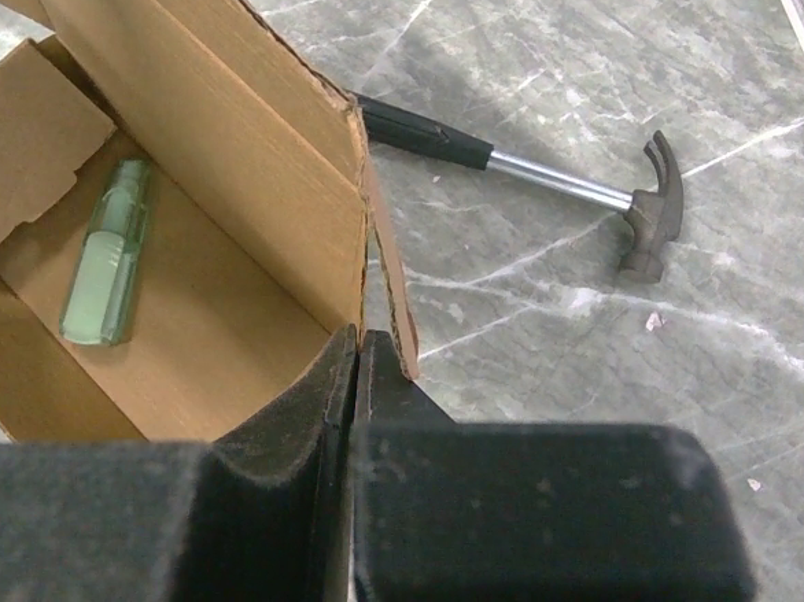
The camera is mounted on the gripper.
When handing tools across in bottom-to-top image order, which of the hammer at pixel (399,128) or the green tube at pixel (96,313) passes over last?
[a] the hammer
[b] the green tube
[a] the hammer
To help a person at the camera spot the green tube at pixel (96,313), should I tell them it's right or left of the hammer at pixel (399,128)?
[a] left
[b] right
[a] left
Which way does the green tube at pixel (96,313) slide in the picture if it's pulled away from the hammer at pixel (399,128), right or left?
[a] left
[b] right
[a] left
